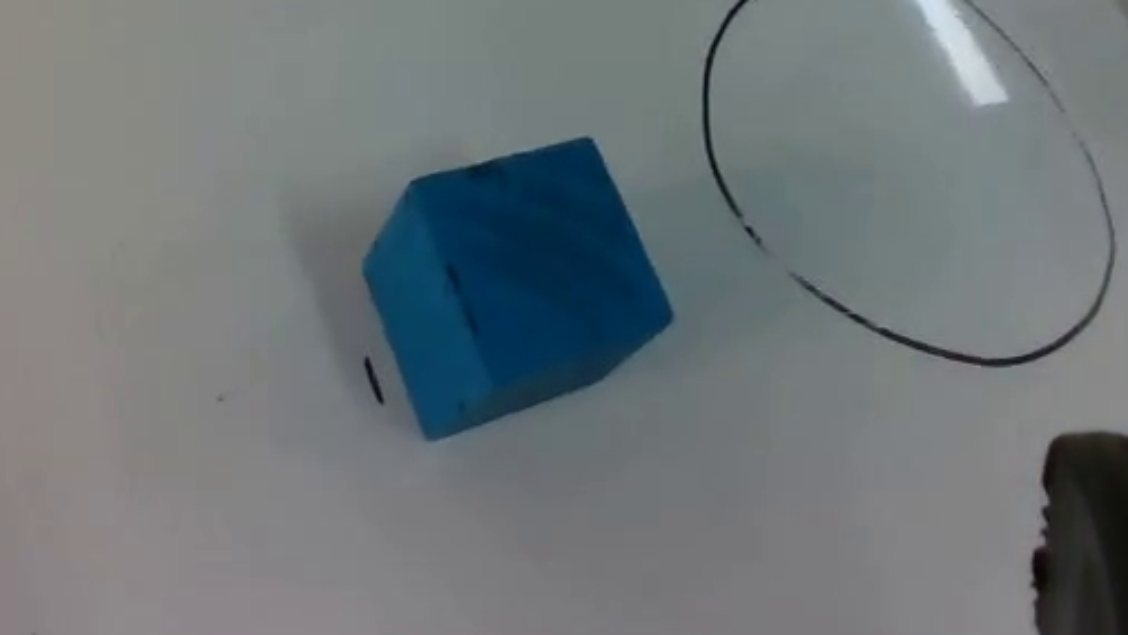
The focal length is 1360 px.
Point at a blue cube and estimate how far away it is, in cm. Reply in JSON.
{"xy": [511, 279], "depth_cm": 30.1}
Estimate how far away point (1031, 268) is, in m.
0.430
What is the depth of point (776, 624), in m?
0.342
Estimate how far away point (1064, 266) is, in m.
0.435
